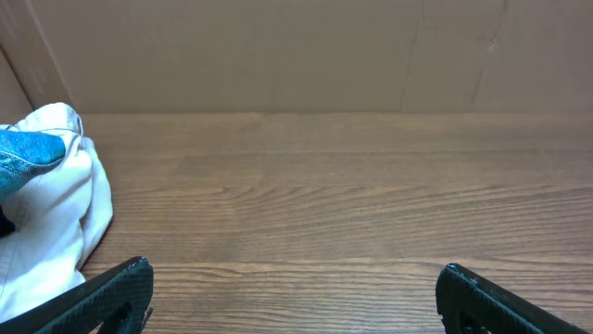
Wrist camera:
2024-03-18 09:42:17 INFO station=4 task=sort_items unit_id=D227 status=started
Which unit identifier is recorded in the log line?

Unit D227

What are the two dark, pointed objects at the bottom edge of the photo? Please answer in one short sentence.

They appear to be the fingers of the gripper.

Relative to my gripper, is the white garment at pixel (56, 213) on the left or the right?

Left.

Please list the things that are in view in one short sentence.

A brown wood-grain surface, a plain panel behind it, white and blue fabric, and two black gripper fingers are in view.

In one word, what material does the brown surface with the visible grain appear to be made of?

Wood

